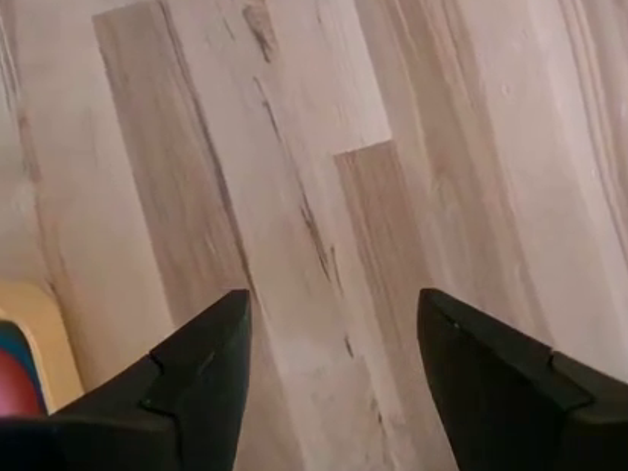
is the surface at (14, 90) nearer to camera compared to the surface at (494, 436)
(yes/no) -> No
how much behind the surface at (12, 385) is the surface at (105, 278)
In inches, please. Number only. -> 2.1
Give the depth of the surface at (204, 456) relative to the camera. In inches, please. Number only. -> 2.8
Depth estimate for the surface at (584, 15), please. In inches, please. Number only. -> 10.2
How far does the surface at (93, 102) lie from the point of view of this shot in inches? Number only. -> 9.5
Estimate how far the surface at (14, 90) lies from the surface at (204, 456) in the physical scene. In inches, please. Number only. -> 9.5
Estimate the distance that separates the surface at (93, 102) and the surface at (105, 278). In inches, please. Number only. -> 3.5
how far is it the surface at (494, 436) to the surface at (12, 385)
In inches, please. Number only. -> 7.3
